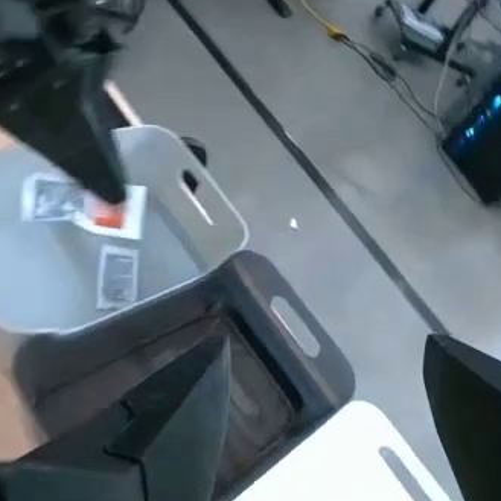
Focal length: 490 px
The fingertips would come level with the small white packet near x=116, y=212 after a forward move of 18 centimeters.
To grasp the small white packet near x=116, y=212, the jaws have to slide left.
